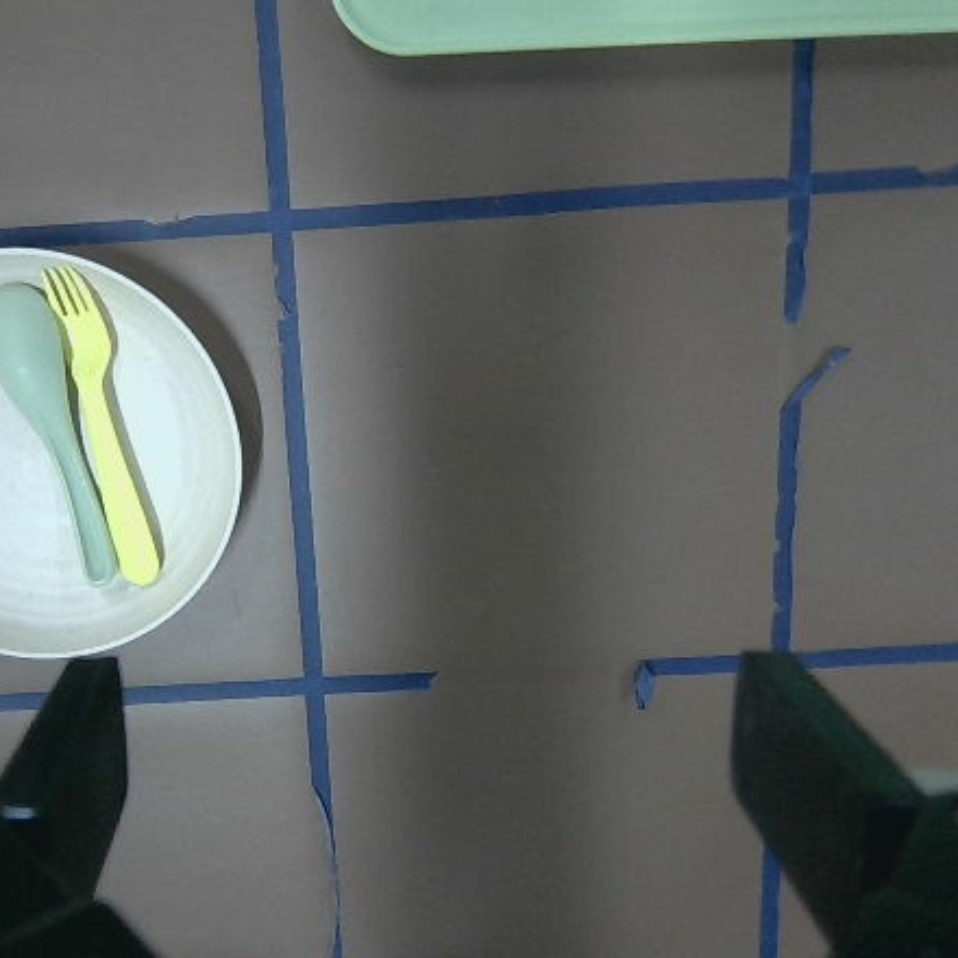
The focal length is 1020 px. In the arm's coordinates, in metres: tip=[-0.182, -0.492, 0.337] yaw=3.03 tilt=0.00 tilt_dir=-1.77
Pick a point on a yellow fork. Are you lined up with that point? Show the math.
Yellow fork: pixel (107, 438)
Going straight down, the gripper lands at: (392, 370)
Gap right in the image: about -0.138 m
Gap up in the image: about -0.030 m
Image right, in the arm's axes = (cos(yaw), sin(yaw)) = (cos(3.03), sin(3.03)) = (-0.994, 0.111)
Image up, in the arm's axes = (-sin(yaw), cos(yaw)) = (-0.111, -0.994)
Move = gap right * image right + gap up * image up = -0.138 * (-0.994, 0.111) + (-0.030) * (-0.111, -0.994) = (0.141, 0.015) m
Target = tip + move = (-0.182, -0.492) + (0.141, 0.015) = (-0.041, -0.477) m
Distance to move = sqrt(0.141^2 + 0.015^2) = 0.142 m
Lined up (within 0.02 m)? 0.142 >= 0.02, so no
